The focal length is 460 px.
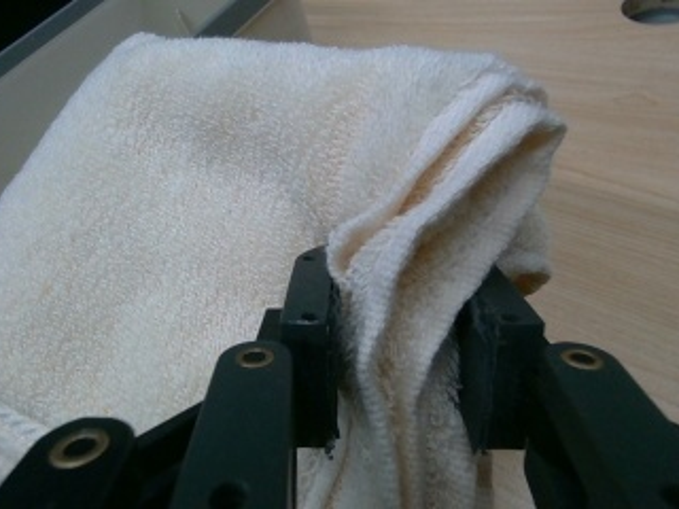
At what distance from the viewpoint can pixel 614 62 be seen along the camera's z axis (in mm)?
273

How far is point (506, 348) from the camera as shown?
0.071m

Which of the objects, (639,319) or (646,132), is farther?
(646,132)

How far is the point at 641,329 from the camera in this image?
0.588 feet

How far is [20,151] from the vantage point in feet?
1.199

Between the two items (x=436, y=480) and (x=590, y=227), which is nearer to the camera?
(x=436, y=480)

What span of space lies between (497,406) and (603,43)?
30.1 cm

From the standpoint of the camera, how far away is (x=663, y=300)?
0.184 metres

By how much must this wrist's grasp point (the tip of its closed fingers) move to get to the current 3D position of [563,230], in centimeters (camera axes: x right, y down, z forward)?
(9.5, -1.8, 10.5)

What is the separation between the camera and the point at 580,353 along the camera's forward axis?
69 millimetres

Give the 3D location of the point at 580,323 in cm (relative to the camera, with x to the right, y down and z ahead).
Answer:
(10.0, 2.9, 18.8)

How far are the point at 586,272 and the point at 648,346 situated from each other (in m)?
0.039

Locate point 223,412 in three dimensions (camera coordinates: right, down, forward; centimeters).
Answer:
(-1.4, 2.0, 5.8)

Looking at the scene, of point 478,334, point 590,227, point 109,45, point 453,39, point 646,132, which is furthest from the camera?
point 109,45

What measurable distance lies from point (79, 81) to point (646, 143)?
1.371 ft

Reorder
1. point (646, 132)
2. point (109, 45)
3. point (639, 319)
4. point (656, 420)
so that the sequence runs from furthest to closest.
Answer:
point (109, 45) → point (646, 132) → point (639, 319) → point (656, 420)

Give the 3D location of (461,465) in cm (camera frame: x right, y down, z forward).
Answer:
(2.2, 3.8, 8.3)

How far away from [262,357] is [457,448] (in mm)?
41

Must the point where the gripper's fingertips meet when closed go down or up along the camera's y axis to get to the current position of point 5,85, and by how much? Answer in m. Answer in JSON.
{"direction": "up", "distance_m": 0.134}

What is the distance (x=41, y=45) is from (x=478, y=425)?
0.431m

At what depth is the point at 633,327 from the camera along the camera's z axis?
0.593 ft

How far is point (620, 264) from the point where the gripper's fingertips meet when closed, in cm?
14.1

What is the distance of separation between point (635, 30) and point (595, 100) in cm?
7.1

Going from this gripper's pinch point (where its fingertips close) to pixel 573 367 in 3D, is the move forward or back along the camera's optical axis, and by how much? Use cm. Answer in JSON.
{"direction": "back", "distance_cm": 4.7}

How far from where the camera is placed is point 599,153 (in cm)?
23.7

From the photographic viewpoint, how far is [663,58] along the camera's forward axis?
263 mm

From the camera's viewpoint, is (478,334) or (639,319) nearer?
(478,334)
